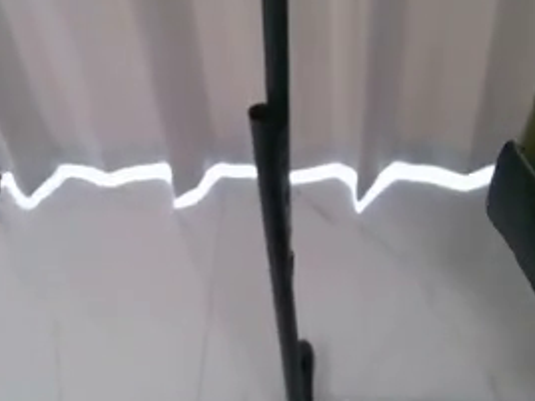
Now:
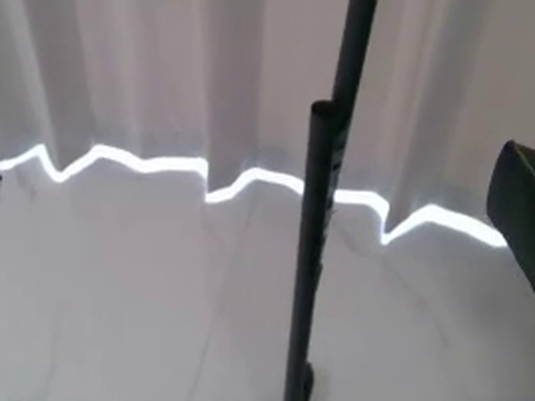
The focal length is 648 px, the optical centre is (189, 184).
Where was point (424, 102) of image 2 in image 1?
[367, 69]
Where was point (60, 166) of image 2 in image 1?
[28, 192]
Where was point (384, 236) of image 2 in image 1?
[357, 204]
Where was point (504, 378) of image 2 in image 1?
[492, 317]
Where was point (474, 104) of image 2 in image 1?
[415, 61]
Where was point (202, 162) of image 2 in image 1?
[165, 168]
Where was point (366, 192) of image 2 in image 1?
[331, 165]
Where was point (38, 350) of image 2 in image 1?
[43, 381]
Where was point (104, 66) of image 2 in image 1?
[53, 91]
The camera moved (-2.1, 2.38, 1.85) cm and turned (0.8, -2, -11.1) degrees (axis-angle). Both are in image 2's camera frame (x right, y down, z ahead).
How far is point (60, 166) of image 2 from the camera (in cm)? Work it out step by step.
Match in image 1: (28, 192)
Lens distortion: small
Corrected for the turn = (28, 192) rotated by (-0.8, 2, 11.1) degrees = (52, 172)
Disparity in x = 52 - 60 = -8 px, too small to triangulate
Estimated depth: about 159.2 cm
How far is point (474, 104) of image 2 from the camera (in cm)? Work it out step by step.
Match in image 1: (415, 61)
Lens distortion: small
Corrected for the turn = (415, 61) rotated by (-0.8, 2, 11.1) degrees = (459, 117)
Disparity in x = 459 - 474 = -15 px
Pixels from centre = 459 - 189 = 270 px
Depth = (focal length * move right - pixels from centre * move ahead) / disparity = (648 * (-2.1) - 270 * 1.85) / (-15) = (-1360.8 - 499.5) / (-15) = -1860.3 / (-15) = 124.0 cm
